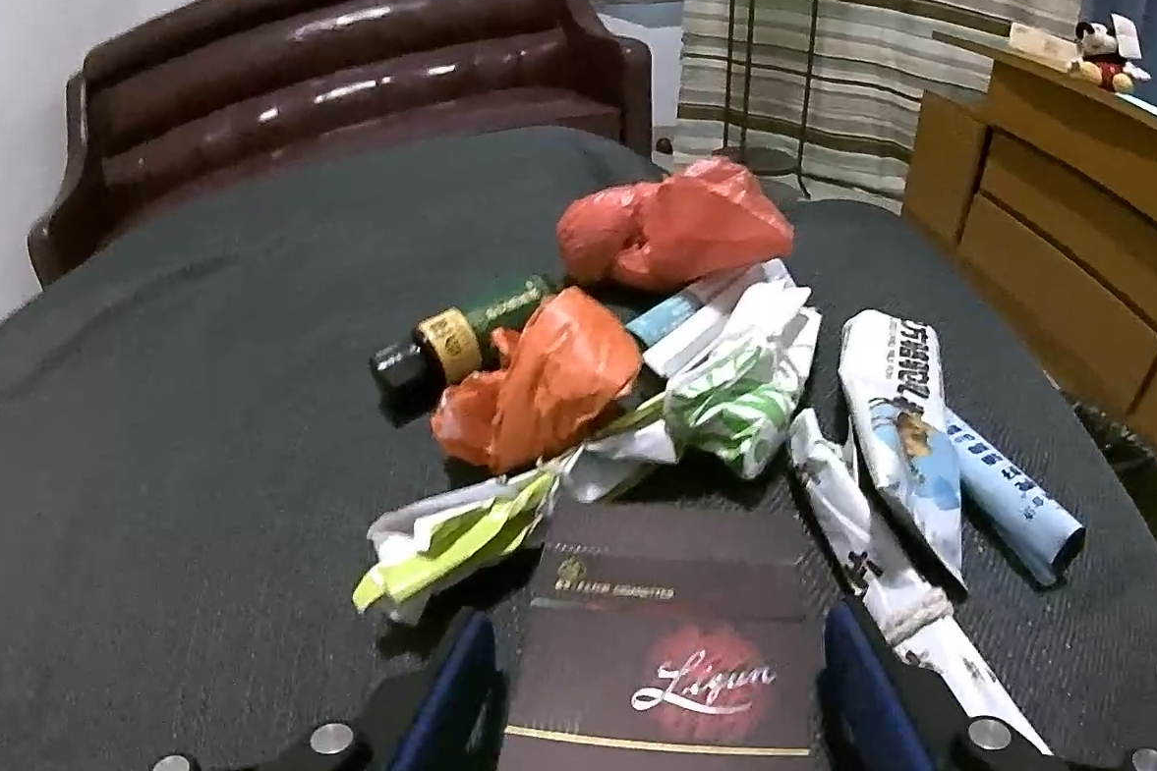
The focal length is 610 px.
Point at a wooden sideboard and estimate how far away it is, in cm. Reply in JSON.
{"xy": [1117, 232], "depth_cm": 82.0}
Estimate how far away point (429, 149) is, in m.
0.444
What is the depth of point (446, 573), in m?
0.118
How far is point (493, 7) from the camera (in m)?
1.470
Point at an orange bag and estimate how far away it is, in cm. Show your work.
Location: (570, 360)
Endpoints: (472, 463), (606, 308)
Size in pixels = sqrt((606 - 472)^2 + (463 - 308)^2) = 205 px
Physical size ≈ 5.0 cm
Distance from the camera = focal length * physical size / size in pixels = 610 * 5.0 / 205 = 14.9 cm
